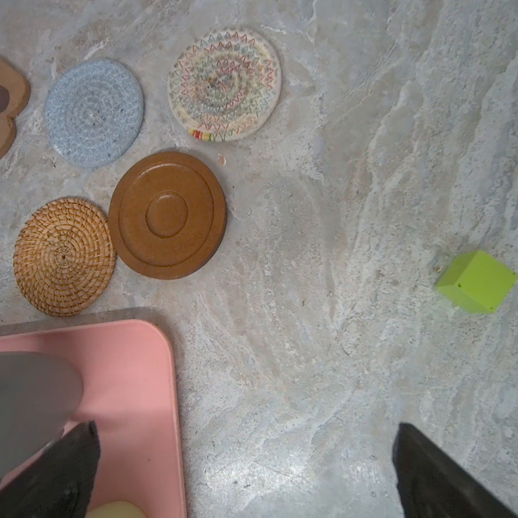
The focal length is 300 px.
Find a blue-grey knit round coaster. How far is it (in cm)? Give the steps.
Position in the image: (93, 109)
Opposite edges: (85, 61), (105, 164)
Size in the image = √((105 − 85)² + (164 − 61)²) = 105 px
Actual size ≈ 11.2 cm
Depth = focal length × actual size ÷ size in the image = 300 × 11.2 ÷ 105 = 32.0 cm
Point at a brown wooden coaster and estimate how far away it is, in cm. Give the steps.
Position in the image: (168, 205)
Opposite edges: (167, 151), (167, 279)
Size in the image = 279 − 151 = 128 px
Actual size ≈ 10.8 cm
Depth = focal length × actual size ÷ size in the image = 300 × 10.8 ÷ 128 = 25.3 cm
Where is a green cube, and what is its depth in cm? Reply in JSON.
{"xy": [477, 280], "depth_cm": 20.6}
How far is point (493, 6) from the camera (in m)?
0.254
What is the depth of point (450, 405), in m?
0.227
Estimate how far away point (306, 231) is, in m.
0.259
